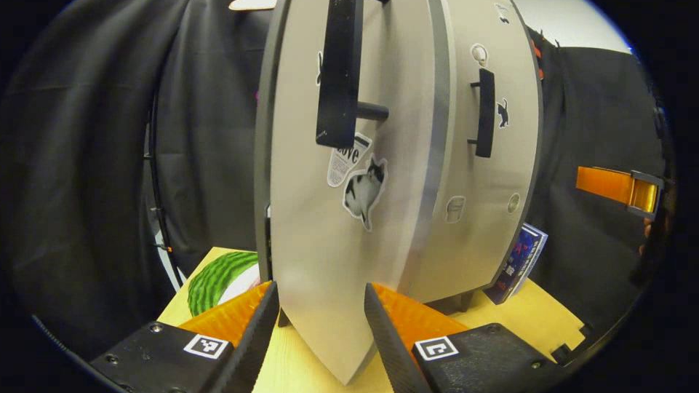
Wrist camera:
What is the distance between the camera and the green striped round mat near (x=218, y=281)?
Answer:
39.2cm
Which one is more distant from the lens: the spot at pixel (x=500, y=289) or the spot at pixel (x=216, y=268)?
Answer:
the spot at pixel (x=500, y=289)
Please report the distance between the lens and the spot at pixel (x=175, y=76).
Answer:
44.7cm
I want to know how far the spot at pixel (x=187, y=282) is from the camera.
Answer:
50.3cm
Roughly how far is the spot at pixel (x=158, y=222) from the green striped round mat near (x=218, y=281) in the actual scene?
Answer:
39.5cm
